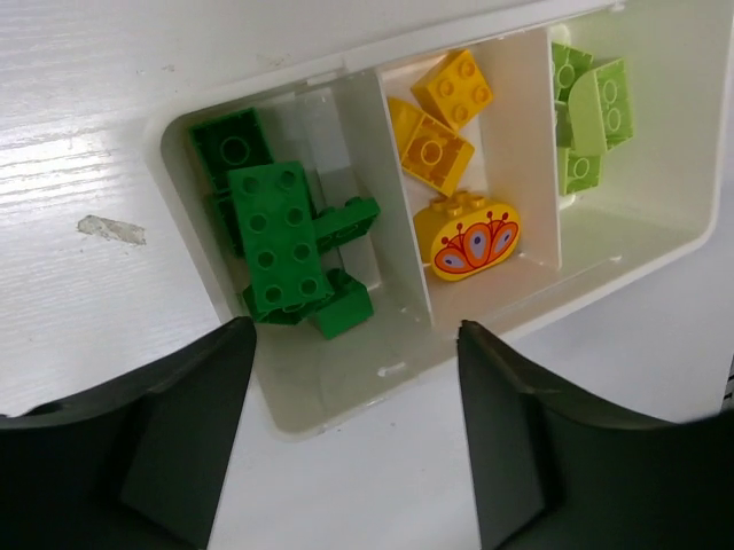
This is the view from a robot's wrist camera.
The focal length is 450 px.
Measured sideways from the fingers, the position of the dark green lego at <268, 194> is 3.7 centimeters to the left.
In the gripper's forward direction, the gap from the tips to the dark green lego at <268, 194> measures 6.8 centimeters.
